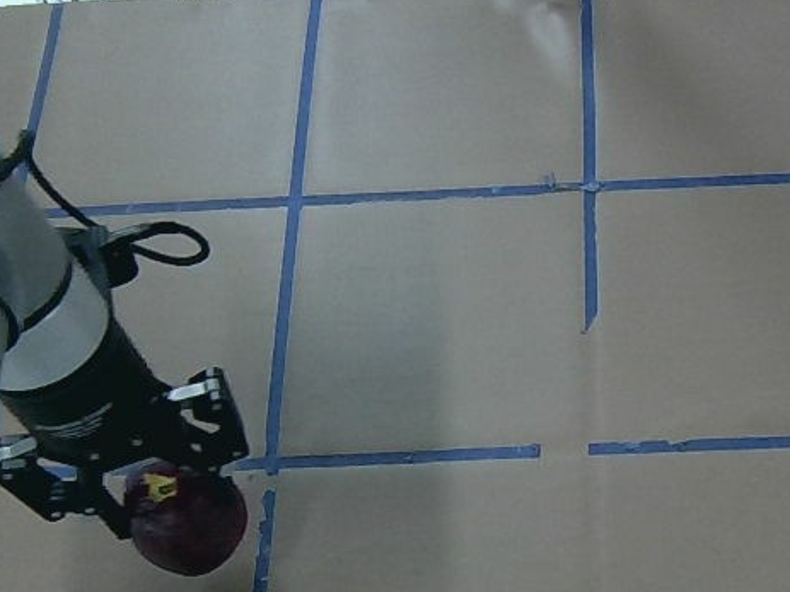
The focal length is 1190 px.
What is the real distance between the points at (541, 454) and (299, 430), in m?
0.187
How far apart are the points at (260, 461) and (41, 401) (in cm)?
28.4
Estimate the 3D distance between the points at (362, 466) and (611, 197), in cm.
30.5
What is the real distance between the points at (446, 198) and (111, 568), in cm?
39.5
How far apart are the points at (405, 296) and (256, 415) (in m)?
0.150
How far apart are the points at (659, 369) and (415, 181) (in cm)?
27.0
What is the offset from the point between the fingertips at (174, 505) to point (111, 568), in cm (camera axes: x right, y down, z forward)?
-7.5, 4.9, 9.0
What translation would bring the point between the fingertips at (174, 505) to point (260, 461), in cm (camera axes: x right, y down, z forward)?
2.4, -3.0, 12.2
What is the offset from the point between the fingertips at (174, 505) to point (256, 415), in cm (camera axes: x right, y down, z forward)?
1.8, -6.5, 13.3
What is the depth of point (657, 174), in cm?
98.5
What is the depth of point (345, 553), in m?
0.865
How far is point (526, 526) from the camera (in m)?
0.861
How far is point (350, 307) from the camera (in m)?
0.948
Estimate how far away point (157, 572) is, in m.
0.864
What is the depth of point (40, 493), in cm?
70.7
